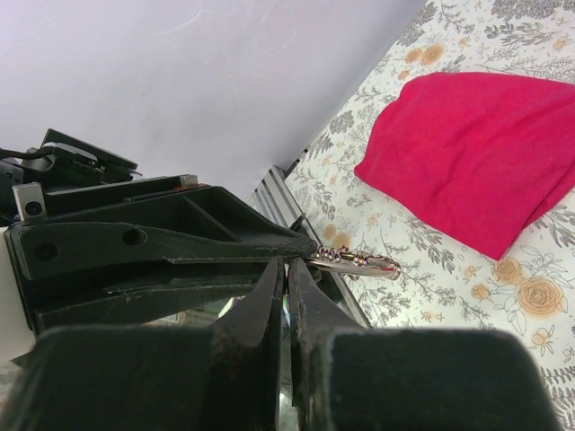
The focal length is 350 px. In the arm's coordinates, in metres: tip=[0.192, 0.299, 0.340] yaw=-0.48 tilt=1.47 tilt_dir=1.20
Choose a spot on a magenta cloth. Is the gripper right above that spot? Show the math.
Magenta cloth: pixel (472, 150)
Going straight down, the gripper lands at: (538, 358)
Gap right in the picture ≈ 0.012 m (measured in the arm's xy plane; from this camera angle, the point appears left of the landing spot)
Gap up in the picture ≈ 0.253 m
Picture right, in the arm's axes = (cos(yaw), sin(yaw)) = (cos(-0.48), sin(-0.48)) = (0.887, -0.462)
Picture up, in the arm's axes = (-sin(yaw), cos(yaw)) = (0.462, 0.887)
Move = gap right × picture right + gap up × picture up = 0.012 × (0.887, -0.462) + 0.253 × (0.462, 0.887) = (0.128, 0.219) m
New position = tip + move = (0.192, 0.299) + (0.128, 0.219) = (0.320, 0.518) m
Distance to move = √(0.128² + 0.219²) = 0.254 m
Lined up (within 0.02 m)? 0.254 ≥ 0.02, so no
